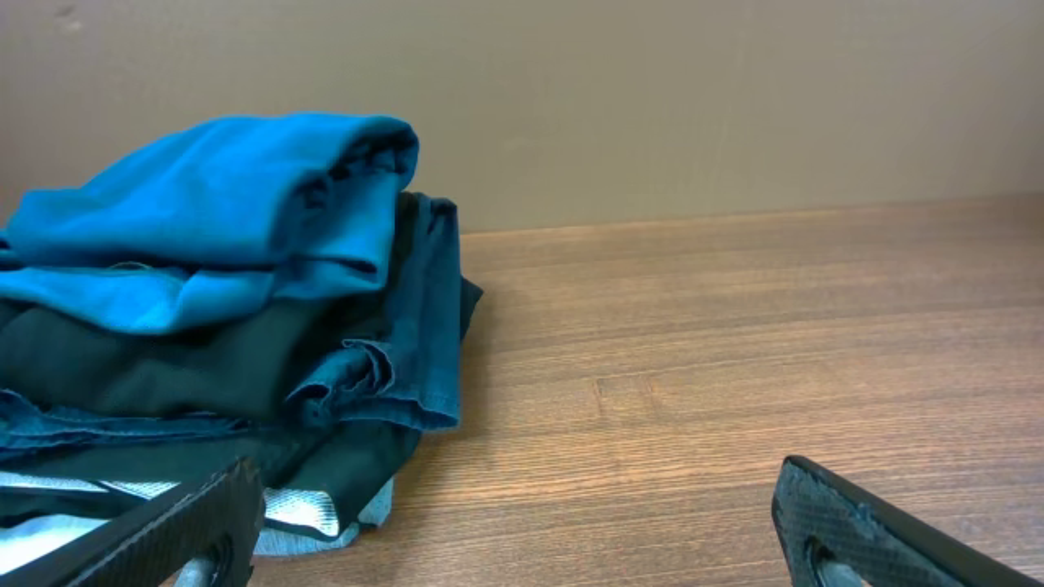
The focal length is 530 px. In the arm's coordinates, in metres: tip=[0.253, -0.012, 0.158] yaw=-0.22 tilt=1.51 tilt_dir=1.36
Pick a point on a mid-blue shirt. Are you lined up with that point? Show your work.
Mid-blue shirt: pixel (214, 214)
Spot straight below the gripper: below the picture
Gap right in the picture ~ -0.165 m
Gap up in the picture ~ 0.196 m
Picture right, in the arm's axes = (cos(yaw), sin(yaw)) = (cos(-0.22), sin(-0.22)) = (0.976, -0.218)
Picture up, in the arm's axes = (-sin(yaw), cos(yaw)) = (0.218, 0.976)
Move = gap right * picture right + gap up * picture up = -0.165 * (0.976, -0.218) + 0.196 * (0.218, 0.976) = (-0.118, 0.227) m
Goal = tip + move = (0.253, -0.012) + (-0.118, 0.227) = (0.135, 0.215) m
Distance to move = sqrt((-0.118)**2 + 0.227**2) = 0.256 m
Lined up (within 0.02 m)? 0.256 >= 0.02, so no
